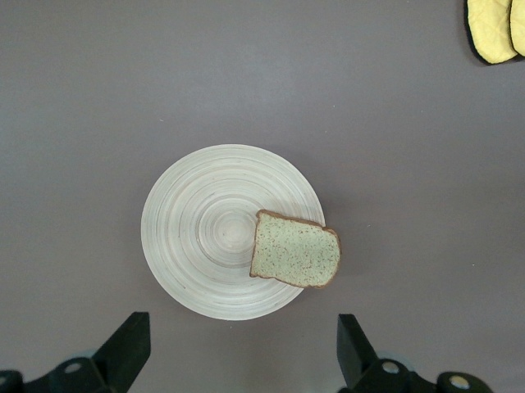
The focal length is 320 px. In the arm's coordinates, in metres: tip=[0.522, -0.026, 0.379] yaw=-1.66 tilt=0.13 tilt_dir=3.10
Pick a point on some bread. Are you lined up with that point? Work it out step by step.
Bread: pixel (296, 251)
Where the gripper would land: (257, 189)
Gap right in the image ≈ 0.061 m
Gap up in the image ≈ -0.096 m
Image right, in the arm's axes = (cos(yaw), sin(yaw)) = (cos(-1.66), sin(-1.66)) = (-0.089, -0.996)
Image up, in the arm's axes = (-sin(yaw), cos(yaw)) = (0.996, -0.089)
Move = gap right × image right + gap up × image up = 0.061 × (-0.089, -0.996) + (-0.096) × (0.996, -0.089) = (-0.101, -0.052) m
New position = tip + move = (0.522, -0.026) + (-0.101, -0.052) = (0.421, -0.078) m
Distance to move = √((-0.101)² + (-0.052)²) = 0.114 m
Lined up (within 0.02 m)? 0.114 ≥ 0.02, so no
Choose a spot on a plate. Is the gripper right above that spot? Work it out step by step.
Plate: pixel (203, 205)
Where the gripper would land: (257, 189)
Gap right in the image ≈ -0.091 m
Gap up in the image ≈ -0.024 m
Image right, in the arm's axes = (cos(yaw), sin(yaw)) = (cos(-1.66), sin(-1.66)) = (-0.089, -0.996)
Image up, in the arm's axes = (-sin(yaw), cos(yaw)) = (0.996, -0.089)
Move = gap right × image right + gap up × image up = -0.091 × (-0.089, -0.996) + (-0.024) × (0.996, -0.089) = (-0.016, 0.093) m
New position = tip + move = (0.522, -0.026) + (-0.016, 0.093) = (0.506, 0.067) m
Distance to move = √((-0.016)² + 0.093²) = 0.094 m
Lined up (within 0.02 m)? 0.094 ≥ 0.02, so no
